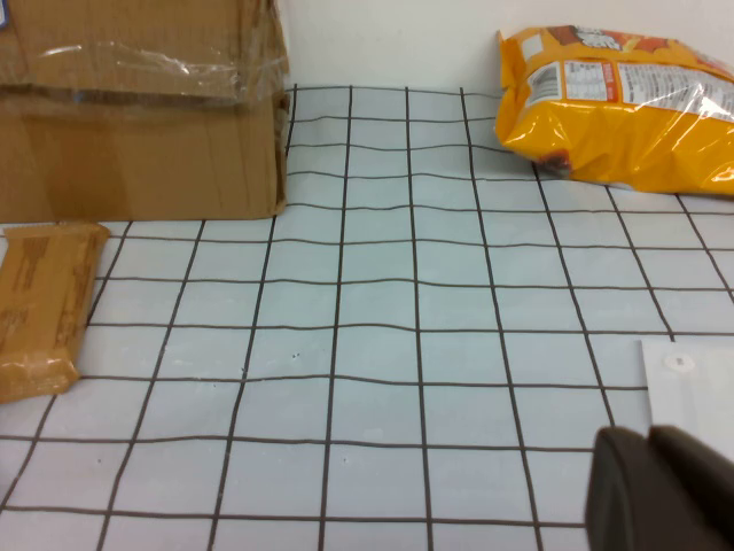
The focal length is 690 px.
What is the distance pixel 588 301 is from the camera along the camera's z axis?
42.9 cm

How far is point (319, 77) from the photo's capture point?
24.42 inches

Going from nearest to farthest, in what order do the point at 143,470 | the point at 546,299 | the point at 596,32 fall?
the point at 143,470
the point at 546,299
the point at 596,32

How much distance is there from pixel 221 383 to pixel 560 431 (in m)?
0.180

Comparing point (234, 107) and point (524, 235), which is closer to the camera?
point (234, 107)

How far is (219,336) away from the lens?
403 mm

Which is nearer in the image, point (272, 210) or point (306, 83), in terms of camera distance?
point (272, 210)

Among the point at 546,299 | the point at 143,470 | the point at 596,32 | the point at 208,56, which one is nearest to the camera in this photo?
the point at 143,470

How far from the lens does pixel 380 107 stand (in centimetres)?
59.7

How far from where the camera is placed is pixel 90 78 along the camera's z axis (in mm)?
387

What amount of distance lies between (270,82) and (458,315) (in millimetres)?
177

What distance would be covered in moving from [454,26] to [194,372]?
14.82 inches

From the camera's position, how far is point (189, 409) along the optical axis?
14.37 inches

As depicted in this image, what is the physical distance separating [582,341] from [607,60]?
0.722 feet

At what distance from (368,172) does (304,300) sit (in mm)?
146

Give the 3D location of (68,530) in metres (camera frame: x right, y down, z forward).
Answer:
(-0.133, 0.108, 0.315)

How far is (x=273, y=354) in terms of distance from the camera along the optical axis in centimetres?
39.3

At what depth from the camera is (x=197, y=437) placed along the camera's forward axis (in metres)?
0.352

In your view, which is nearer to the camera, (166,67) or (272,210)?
(166,67)

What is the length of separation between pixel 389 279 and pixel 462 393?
0.321ft

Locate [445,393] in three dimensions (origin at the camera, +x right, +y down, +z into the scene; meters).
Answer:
(0.044, 0.055, 0.376)

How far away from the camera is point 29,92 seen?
0.393 metres

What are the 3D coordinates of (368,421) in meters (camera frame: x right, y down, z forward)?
(0.002, 0.068, 0.360)
